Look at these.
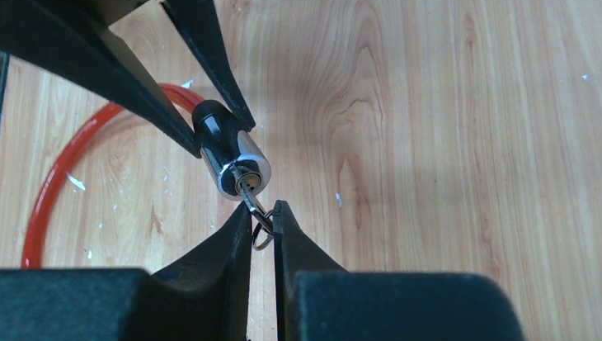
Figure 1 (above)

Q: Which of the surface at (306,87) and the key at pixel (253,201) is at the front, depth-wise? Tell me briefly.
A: The key at pixel (253,201).
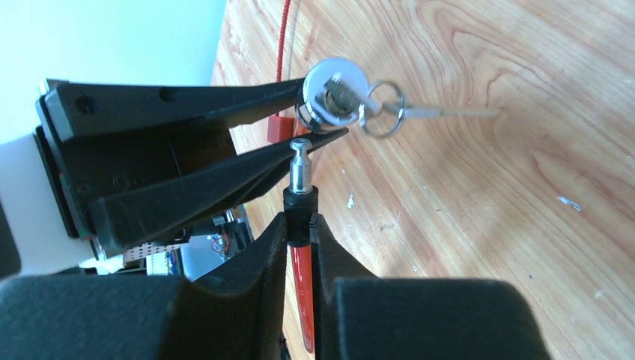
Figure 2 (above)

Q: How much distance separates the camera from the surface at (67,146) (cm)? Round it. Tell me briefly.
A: I'd say 13 cm.
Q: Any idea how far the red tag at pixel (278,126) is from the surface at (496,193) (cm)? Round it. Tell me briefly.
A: Around 24 cm.
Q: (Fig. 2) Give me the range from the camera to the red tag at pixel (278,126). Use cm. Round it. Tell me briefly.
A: Approximately 36 cm.
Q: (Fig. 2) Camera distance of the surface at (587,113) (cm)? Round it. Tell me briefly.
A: The surface at (587,113) sits about 14 cm away.
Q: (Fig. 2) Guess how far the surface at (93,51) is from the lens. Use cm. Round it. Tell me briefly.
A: About 58 cm from the camera.
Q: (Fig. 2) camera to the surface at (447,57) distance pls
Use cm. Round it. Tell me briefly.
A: Maybe 19 cm.
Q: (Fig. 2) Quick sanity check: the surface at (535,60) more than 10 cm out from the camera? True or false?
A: True
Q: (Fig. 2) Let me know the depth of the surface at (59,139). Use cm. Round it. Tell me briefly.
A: 13 cm, roughly.
